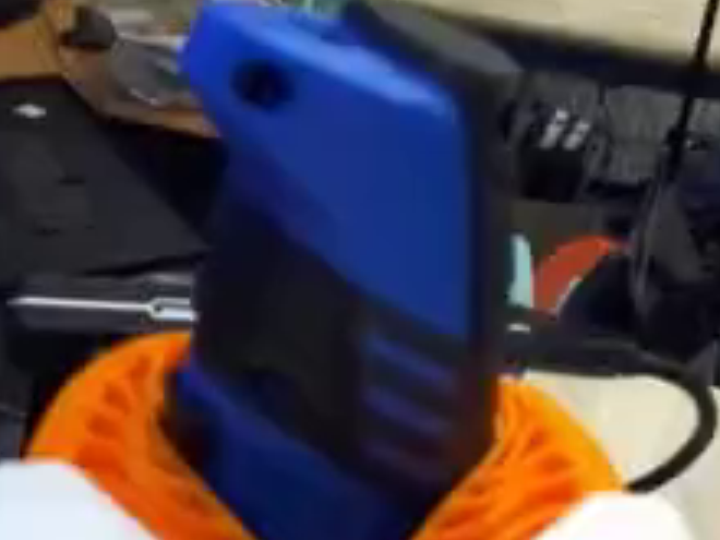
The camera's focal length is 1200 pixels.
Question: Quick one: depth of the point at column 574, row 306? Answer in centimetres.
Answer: Around 103.8 centimetres.

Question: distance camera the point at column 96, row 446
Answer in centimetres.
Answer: Around 16.3 centimetres.

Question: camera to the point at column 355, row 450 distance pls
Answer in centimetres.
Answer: Around 16.9 centimetres.

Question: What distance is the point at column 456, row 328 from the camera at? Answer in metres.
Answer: Around 0.165 metres.

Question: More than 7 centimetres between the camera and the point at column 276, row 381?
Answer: Yes.

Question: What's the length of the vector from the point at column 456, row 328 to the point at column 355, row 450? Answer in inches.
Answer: Around 0.9 inches.

